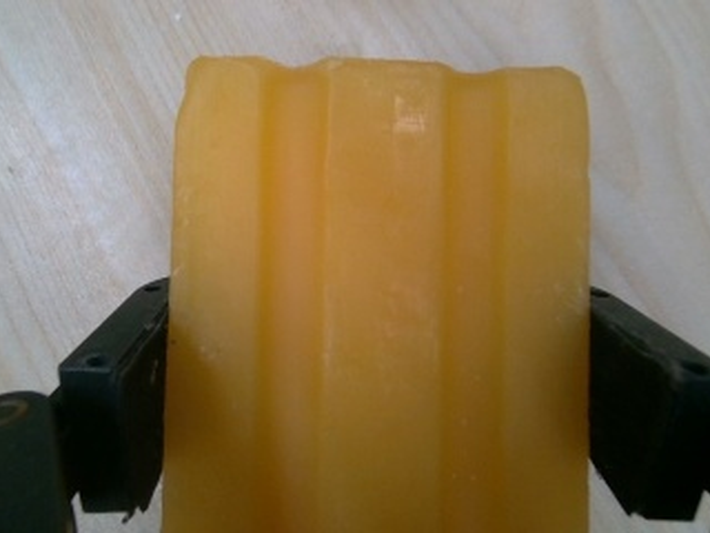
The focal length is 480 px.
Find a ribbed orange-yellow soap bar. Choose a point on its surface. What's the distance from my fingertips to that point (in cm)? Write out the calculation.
Where the fingertips would meet: at (356, 303), depth ≈ 11.2 cm
Ribbed orange-yellow soap bar: at (376, 380), depth ≈ 7.5 cm
Ahead = object depth - fingertip depth = 7.5 - 11.2 = -3.7 cm
Right of the fingertips ≈ 0.0 cm
Down from the fingertips ≈ 0.9 cm
Straight-line distance = √(ahead² + right² + down²) = √((-3.7)² + 0.0² + 0.9²) = 3.8 cm
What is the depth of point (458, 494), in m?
0.077
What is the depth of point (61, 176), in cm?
12.5
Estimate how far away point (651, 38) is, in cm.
13.3
